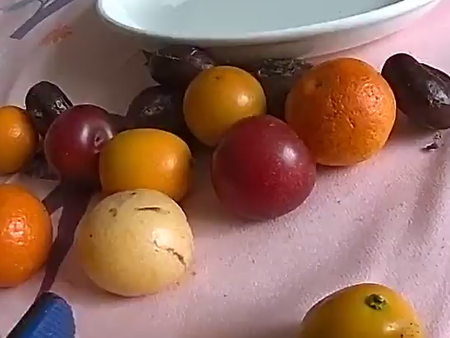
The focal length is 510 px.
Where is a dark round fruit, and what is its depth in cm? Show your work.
Pixel: (73, 140)
Edges: (63, 181), (91, 104)
Span in pixels = sqrt((91 - 63)^2 + (181 - 104)^2) = 82 px
Actual span ≈ 3.8 cm
Distance = focal length * actual span / span in pixels = 510 * 3.8 / 82 = 23.6 cm
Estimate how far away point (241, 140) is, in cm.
18.8
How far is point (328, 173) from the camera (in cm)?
21.6
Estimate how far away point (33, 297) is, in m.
0.186
